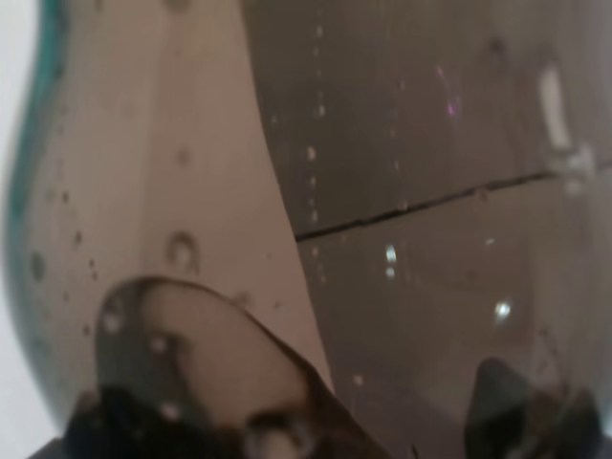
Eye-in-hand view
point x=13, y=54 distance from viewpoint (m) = 0.26
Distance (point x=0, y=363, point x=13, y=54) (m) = 0.13
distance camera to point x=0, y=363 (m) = 0.23
